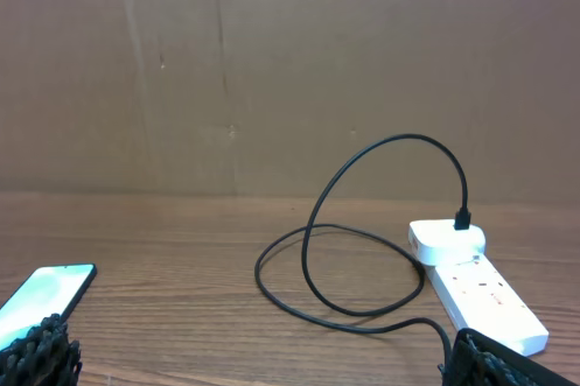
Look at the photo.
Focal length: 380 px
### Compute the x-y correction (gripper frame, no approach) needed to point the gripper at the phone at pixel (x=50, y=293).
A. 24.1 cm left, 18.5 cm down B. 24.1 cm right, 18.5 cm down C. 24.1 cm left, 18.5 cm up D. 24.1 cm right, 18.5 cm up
A

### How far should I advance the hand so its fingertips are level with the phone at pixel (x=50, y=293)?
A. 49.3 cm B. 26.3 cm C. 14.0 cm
B

